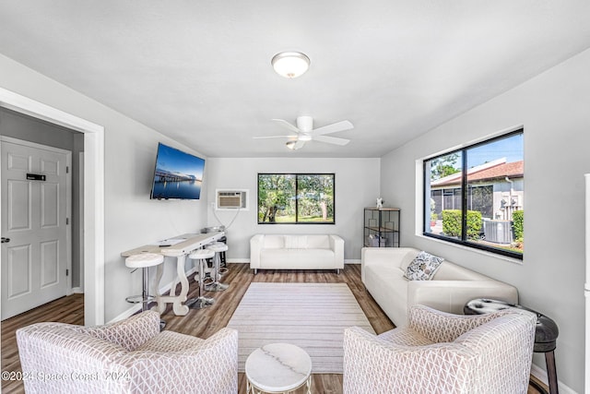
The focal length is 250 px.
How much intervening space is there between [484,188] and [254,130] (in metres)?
2.86

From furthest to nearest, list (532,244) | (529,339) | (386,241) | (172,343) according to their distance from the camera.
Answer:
(386,241) > (532,244) > (172,343) > (529,339)

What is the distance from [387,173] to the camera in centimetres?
511

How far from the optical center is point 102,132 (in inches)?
101

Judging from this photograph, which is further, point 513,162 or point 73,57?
point 513,162

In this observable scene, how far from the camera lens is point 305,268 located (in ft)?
15.7

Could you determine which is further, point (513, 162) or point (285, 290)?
point (285, 290)

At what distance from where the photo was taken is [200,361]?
3.96 feet

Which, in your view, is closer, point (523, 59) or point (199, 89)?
point (523, 59)

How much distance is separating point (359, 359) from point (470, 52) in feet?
6.66

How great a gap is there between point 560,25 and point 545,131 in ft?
2.71

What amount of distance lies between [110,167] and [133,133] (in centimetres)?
59

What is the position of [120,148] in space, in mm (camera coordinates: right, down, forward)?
(-2015, -564, 2844)

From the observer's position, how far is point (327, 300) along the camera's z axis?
135 inches

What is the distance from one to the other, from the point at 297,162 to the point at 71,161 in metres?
3.86

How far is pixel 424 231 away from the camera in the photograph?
385 cm

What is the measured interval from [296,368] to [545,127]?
8.15ft

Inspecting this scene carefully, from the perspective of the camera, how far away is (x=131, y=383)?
0.97 meters

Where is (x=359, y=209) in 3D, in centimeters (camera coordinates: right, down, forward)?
(147, 29, 559)

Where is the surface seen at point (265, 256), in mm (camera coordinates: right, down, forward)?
(-573, 1147, 4719)

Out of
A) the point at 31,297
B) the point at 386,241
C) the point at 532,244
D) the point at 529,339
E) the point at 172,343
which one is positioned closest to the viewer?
the point at 529,339

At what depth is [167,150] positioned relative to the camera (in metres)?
3.24

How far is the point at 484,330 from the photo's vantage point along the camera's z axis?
1.18 m
